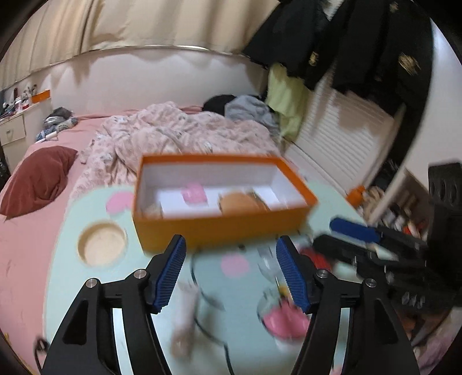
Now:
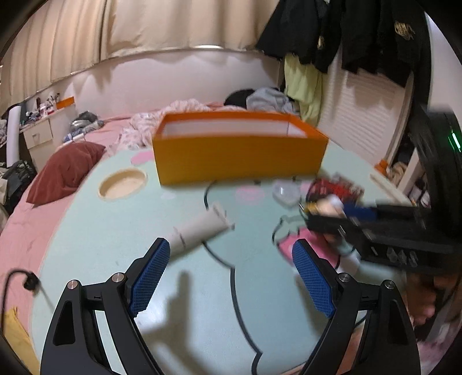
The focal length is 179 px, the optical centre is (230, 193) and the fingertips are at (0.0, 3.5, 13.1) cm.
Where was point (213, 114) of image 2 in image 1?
[195, 157]
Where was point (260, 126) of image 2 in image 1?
[246, 172]
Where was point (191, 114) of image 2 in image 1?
[171, 157]
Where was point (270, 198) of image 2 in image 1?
[253, 267]
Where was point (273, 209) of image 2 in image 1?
[257, 281]
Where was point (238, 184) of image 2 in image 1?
[223, 251]
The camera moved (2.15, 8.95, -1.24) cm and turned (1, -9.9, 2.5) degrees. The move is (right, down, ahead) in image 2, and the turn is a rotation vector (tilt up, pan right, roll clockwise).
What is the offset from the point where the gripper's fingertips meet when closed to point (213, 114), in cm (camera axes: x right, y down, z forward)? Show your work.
Same point in image 1: (195, 157)
Lens distortion: too large to triangulate
Estimated depth ≈ 29.3 cm
Right of the camera ≈ -3.0 cm
Down from the camera ≈ -14.0 cm
Offset = (right, down, depth) − fingertips = (-3.0, -14.0, 29.3) − (0.0, 3.5, 13.1) = (-3.0, -17.5, 16.2) cm
Is that point where the fingertips would close? no
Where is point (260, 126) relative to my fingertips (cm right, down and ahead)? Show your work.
Same point in image 1: (246, 172)
Lens distortion: too large to triangulate
Estimated depth ≈ 32.2 cm
Right of the camera ≈ 5.7 cm
Down from the camera ≈ -12.9 cm
Offset = (right, down, depth) − fingertips = (5.7, -12.9, 32.2) − (0.0, 3.5, 13.1) = (5.7, -16.4, 19.1) cm
Is that point where the fingertips would close? no
